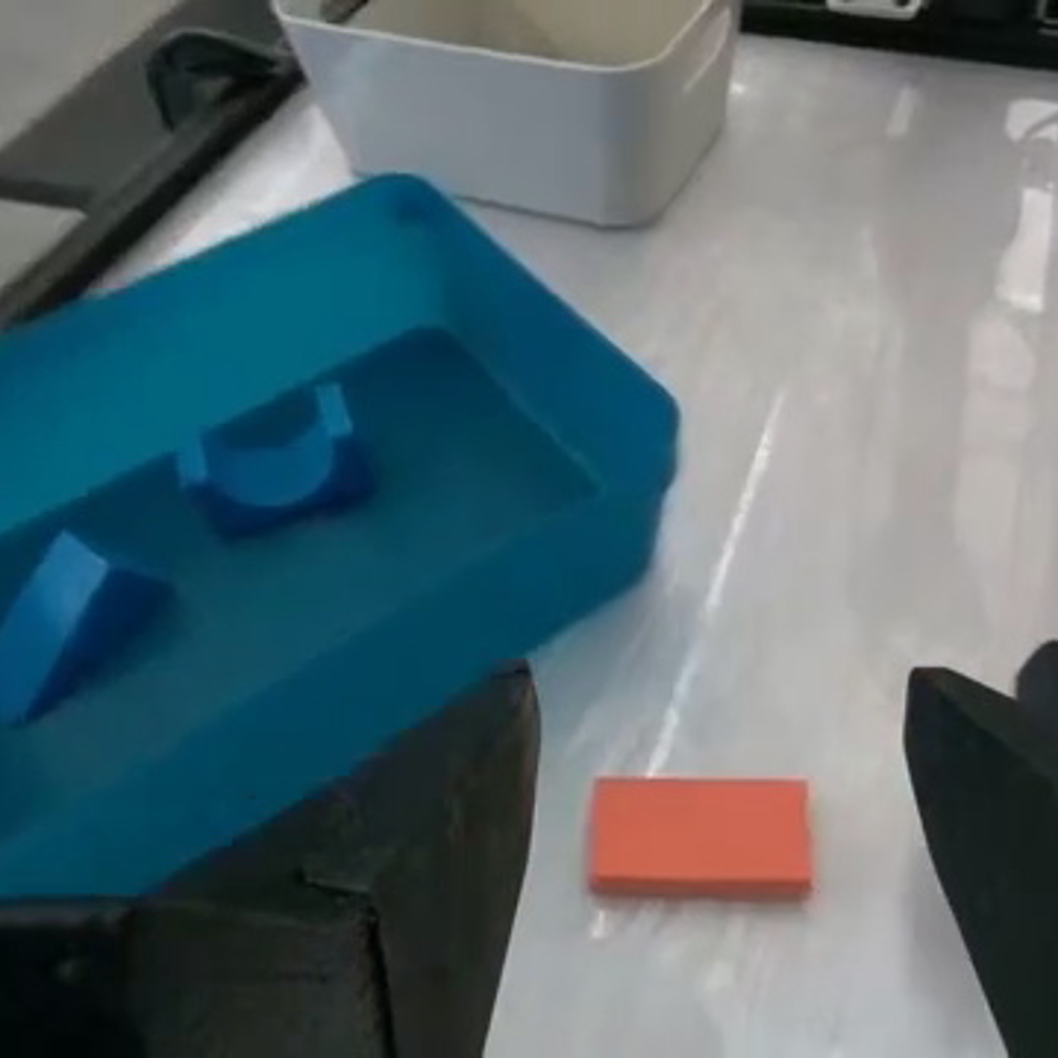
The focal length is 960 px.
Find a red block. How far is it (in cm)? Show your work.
Position in the image: (700, 836)
Opposite edges: (589, 835), (812, 841)
Size in the image = √((812 - 589)² + (841 - 835)²) = 223 px
Actual size ≈ 6.1 cm
Depth = focal length × actual size / size in the image = 960 × 6.1 / 223 = 26.3 cm
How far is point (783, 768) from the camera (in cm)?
28.9
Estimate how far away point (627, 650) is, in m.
0.316
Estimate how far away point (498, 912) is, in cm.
8.8
